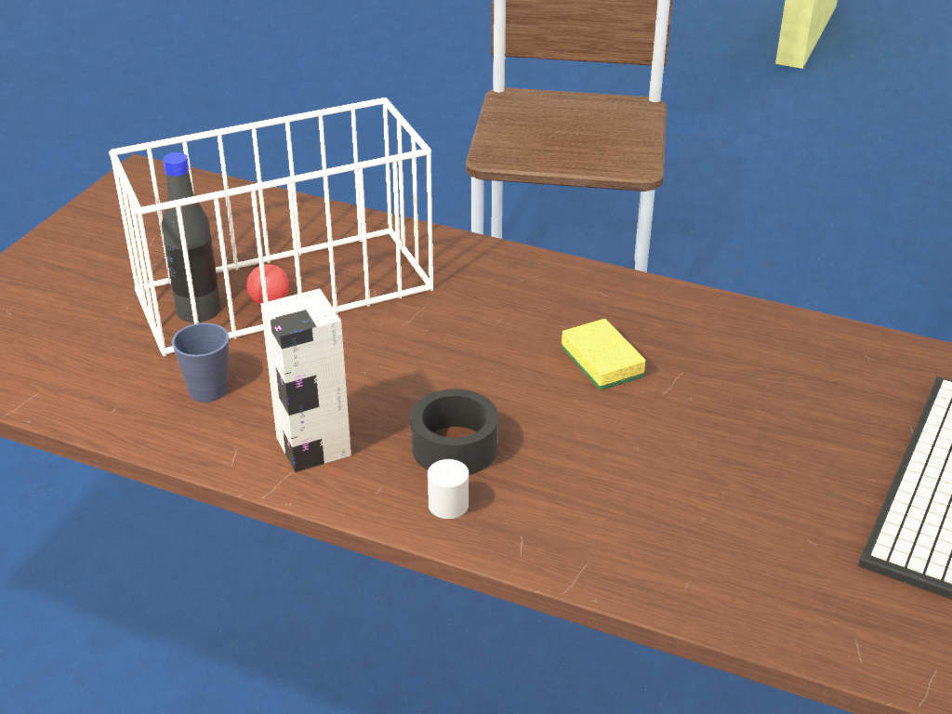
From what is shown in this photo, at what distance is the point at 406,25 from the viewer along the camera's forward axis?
4.64 meters

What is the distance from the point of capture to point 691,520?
4.733ft

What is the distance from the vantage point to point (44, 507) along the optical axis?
2.68 m

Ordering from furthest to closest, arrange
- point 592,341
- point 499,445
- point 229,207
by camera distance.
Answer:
1. point 229,207
2. point 592,341
3. point 499,445

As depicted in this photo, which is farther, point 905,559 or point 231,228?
point 231,228

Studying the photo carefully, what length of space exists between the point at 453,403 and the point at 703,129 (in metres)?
2.68

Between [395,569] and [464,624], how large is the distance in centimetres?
19.4

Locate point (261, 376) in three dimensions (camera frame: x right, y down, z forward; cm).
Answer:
(-27.1, 2.4, 164.6)

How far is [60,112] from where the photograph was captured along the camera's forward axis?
4.09 m

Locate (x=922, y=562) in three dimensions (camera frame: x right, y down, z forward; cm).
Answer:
(47.0, 21.7, 136.9)

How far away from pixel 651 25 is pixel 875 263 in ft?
2.99

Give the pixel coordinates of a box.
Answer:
(307, 378)

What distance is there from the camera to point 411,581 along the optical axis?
8.251 ft

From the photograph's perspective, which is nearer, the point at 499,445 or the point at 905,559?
the point at 905,559

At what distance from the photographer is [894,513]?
56.20 inches

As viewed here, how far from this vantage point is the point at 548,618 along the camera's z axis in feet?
8.01

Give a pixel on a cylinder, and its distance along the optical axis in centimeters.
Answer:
(448,488), 141.5 centimeters

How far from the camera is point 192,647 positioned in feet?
7.82

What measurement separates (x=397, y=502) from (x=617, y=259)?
2057mm
